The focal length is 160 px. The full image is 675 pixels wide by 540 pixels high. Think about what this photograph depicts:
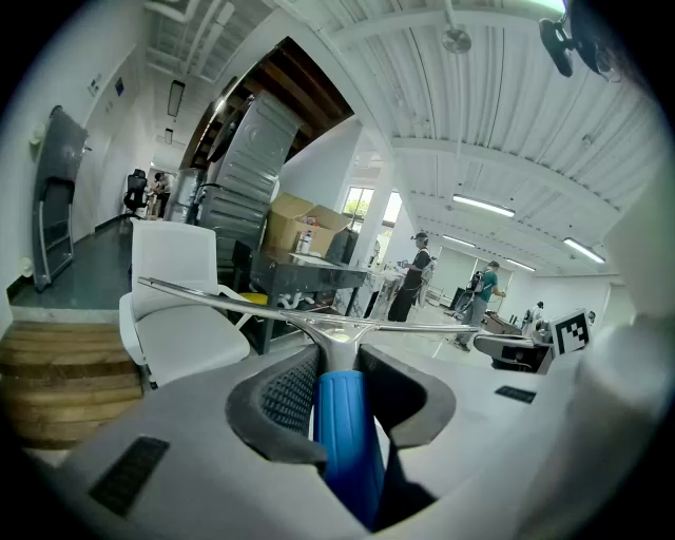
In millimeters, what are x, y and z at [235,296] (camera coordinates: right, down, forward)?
(-597, 169, 843)

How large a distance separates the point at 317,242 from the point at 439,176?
3.03 meters

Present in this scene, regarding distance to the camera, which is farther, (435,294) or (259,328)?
(435,294)

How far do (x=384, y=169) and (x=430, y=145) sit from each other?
90.3cm

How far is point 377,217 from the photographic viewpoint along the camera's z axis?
260.3 centimetres

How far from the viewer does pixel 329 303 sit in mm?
2161

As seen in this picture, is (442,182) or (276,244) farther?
(442,182)

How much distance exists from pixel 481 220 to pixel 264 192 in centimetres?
543.3

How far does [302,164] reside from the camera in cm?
235.4

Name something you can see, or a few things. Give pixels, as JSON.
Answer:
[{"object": "long metal blade", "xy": [317, 315]}, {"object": "blue handle", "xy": [345, 432]}]

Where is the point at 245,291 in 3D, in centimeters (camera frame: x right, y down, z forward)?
(-80.2, 20.4, 127.7)

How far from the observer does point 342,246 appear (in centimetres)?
264.9

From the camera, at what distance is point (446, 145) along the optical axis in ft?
5.67

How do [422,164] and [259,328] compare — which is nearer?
[259,328]

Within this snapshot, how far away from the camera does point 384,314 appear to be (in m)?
2.86

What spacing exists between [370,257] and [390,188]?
51.81 inches

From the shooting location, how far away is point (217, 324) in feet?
2.45

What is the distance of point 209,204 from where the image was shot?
0.92 meters
